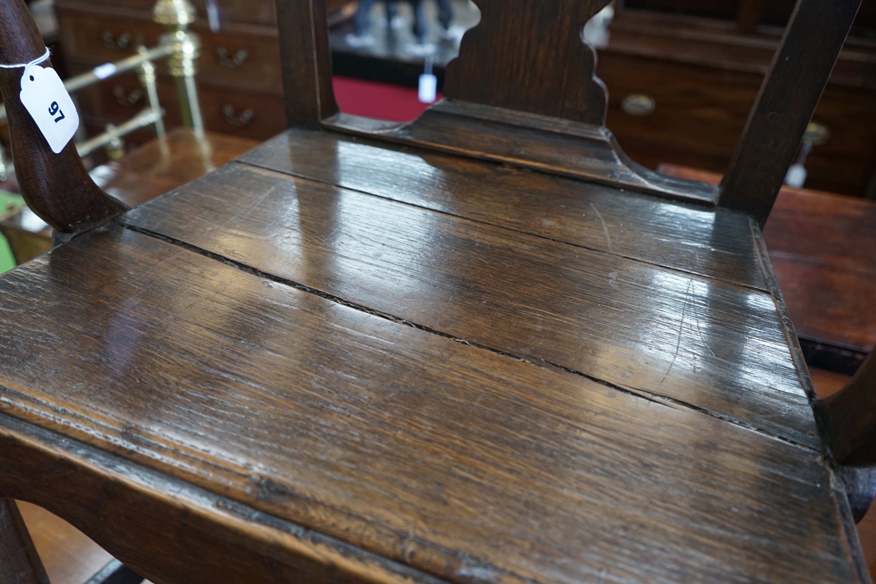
**Question:** Figure out whether pixel 784,245 or pixel 409,230 is nearer the camera.
(a) pixel 784,245 (b) pixel 409,230
**Answer:** (b)

**Question:** From this vantage point, how far off is the white auction tag at pixel 49,105?
(a) 81 cm (b) 41 cm
**Answer:** (b)

**Question:** How far is it from the white auction tag at pixel 49,105 over to pixel 784,245?
(a) 26 cm (b) 48 cm
**Answer:** (b)

**Question:** Could you work out the distance between pixel 742,300 and pixel 60,124?
(a) 16 cm (b) 8 cm (c) 35 cm (d) 4 cm
**Answer:** (c)

**Question:** From where this photo was taken, how far away is pixel 742,300?
(a) 68 cm (b) 190 cm (c) 40 cm (d) 113 cm
**Answer:** (c)

**Question:** I need to know if pixel 60,124 is closer than 21 cm to the camera.
(a) No (b) Yes
**Answer:** (a)

